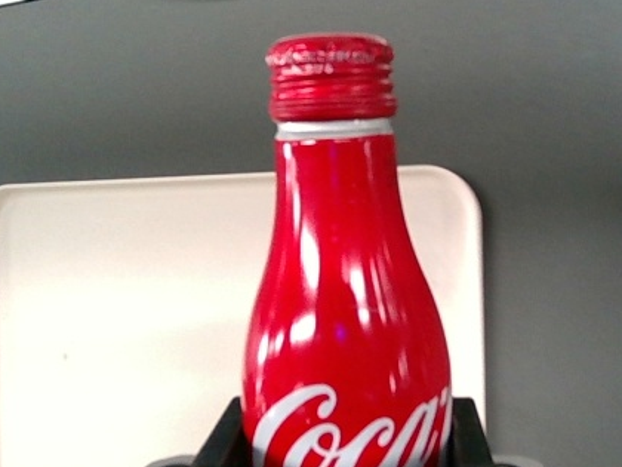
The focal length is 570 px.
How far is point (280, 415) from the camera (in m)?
0.120
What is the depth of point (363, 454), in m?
0.119
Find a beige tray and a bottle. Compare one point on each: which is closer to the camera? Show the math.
Beige tray: at (116, 286), depth ≈ 41.2 cm
Bottle: at (347, 369), depth ≈ 11.7 cm
Depths: 11.7 < 41.2
Closer to the camera: bottle
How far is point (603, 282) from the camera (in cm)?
35.9
